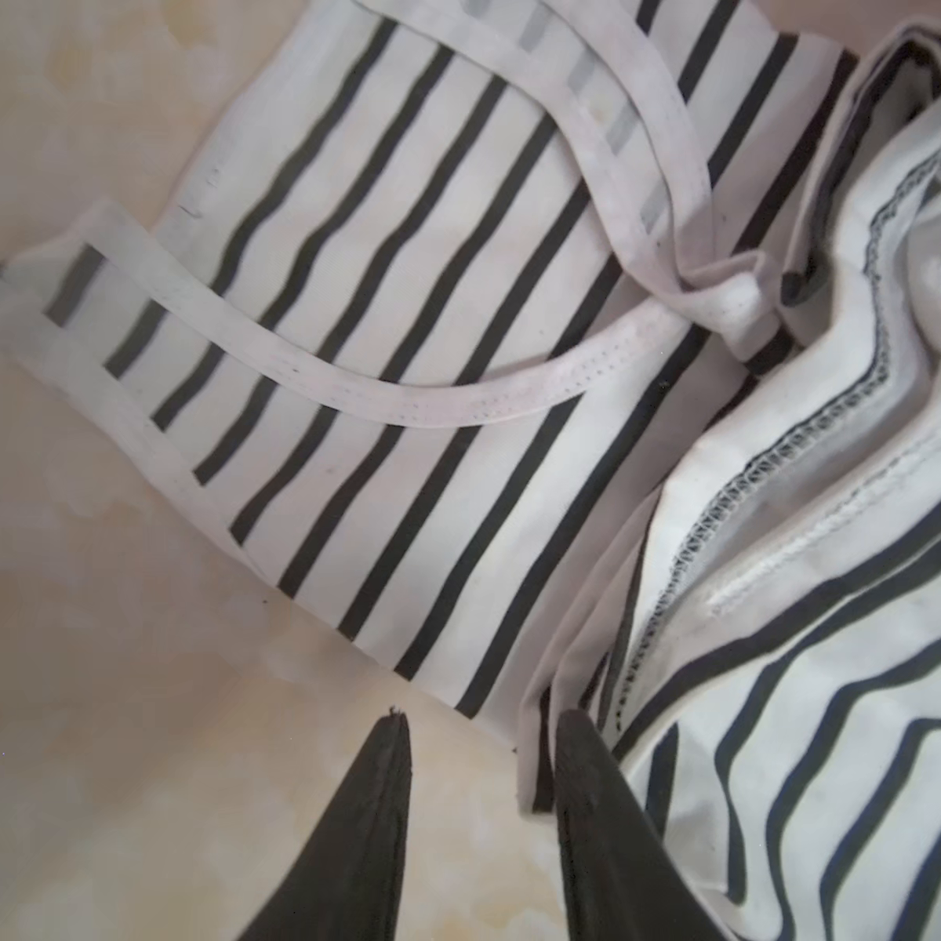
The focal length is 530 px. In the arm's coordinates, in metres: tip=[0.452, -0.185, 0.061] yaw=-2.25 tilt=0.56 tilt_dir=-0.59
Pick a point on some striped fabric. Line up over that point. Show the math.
Striped fabric: at (644, 344)
Where the gripper would land: (478, 674)
Error right in the image ≈ 0.046 m
Error up in the image ≈ 0.083 m
Image right, in the arm's axes = (cos(yaw), sin(yaw)) = (cos(-2.25), sin(-2.25)) = (-0.628, -0.778)
Image up, in the arm's axes = (-sin(yaw), cos(yaw)) = (0.778, -0.628)
Move = error right × image right + error up × image up = 0.046 × (-0.628, -0.778) + 0.083 × (0.778, -0.628) = (0.036, -0.088) m
Goal = tip + move = (0.452, -0.185) + (0.036, -0.088) = (0.488, -0.273) m
Length of the move = √(0.036² + (-0.088)²) = 0.095 m
Lined up to begin with (within 0.02 m)? 0.095 ≥ 0.02, so no
